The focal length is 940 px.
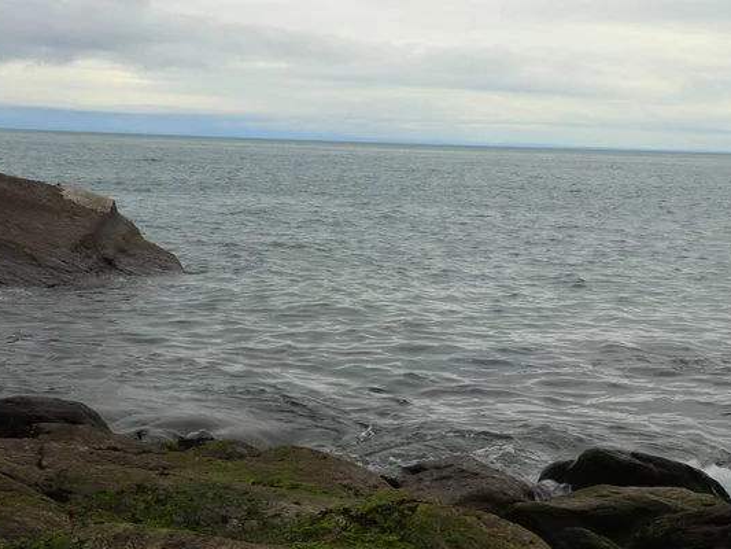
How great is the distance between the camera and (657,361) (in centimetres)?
1491

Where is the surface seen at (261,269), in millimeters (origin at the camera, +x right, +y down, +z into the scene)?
(-2638, -121, 23862)

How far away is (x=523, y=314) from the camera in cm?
1884

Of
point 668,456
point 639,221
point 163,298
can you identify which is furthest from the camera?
point 639,221

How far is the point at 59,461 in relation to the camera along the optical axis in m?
6.82

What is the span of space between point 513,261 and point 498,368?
1426cm

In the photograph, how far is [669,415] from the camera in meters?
12.2

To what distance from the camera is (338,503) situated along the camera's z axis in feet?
20.2

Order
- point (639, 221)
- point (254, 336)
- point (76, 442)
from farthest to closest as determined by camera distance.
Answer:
point (639, 221) > point (254, 336) > point (76, 442)

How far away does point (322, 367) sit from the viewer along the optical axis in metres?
14.1

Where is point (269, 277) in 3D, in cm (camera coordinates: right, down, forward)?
(-230, 8, 2258)

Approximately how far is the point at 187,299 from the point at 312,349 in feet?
14.8

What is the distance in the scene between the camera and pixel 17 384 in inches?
477

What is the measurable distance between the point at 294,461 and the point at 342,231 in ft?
90.9

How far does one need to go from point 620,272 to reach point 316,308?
1131cm

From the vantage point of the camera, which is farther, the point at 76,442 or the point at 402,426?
the point at 402,426

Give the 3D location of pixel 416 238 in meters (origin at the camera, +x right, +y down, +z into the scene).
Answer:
(1.83, -1.31, 33.99)

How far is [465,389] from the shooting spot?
13.1 m

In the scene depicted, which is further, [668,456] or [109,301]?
[109,301]

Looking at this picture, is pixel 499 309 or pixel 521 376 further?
pixel 499 309

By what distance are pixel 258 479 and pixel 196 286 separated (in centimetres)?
1401

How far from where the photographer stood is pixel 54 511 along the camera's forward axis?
5.62 meters

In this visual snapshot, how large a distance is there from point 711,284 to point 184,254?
14031mm
